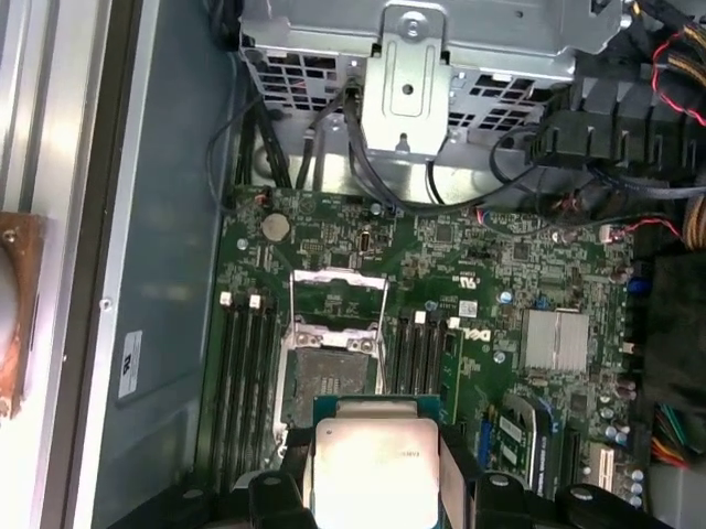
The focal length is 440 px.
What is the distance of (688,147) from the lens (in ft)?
0.821

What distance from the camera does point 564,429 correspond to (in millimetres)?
312

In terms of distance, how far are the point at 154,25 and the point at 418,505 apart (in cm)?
20.7

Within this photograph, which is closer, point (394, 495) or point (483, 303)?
point (394, 495)

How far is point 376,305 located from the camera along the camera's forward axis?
0.319m

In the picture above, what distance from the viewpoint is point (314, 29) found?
0.247 metres

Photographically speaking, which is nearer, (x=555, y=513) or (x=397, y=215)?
(x=555, y=513)

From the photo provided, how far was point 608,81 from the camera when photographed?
24.6cm

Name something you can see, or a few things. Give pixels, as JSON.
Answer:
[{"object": "cpu cover", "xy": [337, 280]}]

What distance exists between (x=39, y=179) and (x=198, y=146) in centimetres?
17.2

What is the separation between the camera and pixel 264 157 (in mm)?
340

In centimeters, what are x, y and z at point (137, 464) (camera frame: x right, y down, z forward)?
(-11.1, 10.2, 22.6)

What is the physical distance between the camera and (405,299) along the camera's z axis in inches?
12.57

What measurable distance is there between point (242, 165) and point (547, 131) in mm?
216

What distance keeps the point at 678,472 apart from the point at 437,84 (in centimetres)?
29.6

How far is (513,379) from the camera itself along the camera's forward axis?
12.46 inches

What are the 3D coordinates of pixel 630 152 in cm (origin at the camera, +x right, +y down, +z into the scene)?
(16.2, -6.8, 25.1)

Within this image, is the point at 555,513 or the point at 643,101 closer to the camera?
the point at 555,513
